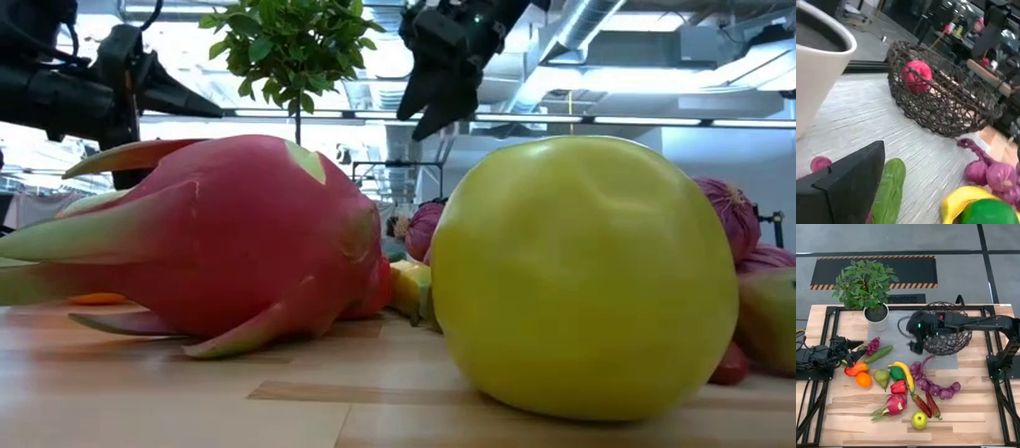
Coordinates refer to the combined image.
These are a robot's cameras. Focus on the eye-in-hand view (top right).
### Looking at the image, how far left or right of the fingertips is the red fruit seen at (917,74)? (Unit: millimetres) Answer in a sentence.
Relative to the jaws, the side-to-side position of the red fruit seen at (917,74) is 39 mm to the left.

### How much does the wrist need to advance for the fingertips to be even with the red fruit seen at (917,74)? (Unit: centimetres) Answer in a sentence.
Along the tool axis, the red fruit seen at (917,74) sits beyond the tool tip by 26.9 cm.

